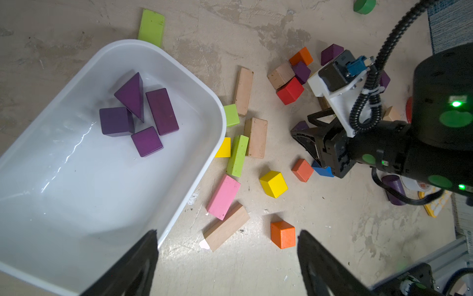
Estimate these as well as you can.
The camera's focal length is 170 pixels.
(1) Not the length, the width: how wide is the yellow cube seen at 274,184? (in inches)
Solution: Roughly 1.5 in
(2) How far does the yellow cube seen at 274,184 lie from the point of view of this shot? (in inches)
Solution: Roughly 10.5 in
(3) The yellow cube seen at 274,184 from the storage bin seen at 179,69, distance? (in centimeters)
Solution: Roughly 20.7 cm
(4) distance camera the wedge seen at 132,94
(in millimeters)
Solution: Roughly 209 mm
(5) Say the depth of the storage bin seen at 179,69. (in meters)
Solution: Roughly 0.198 m
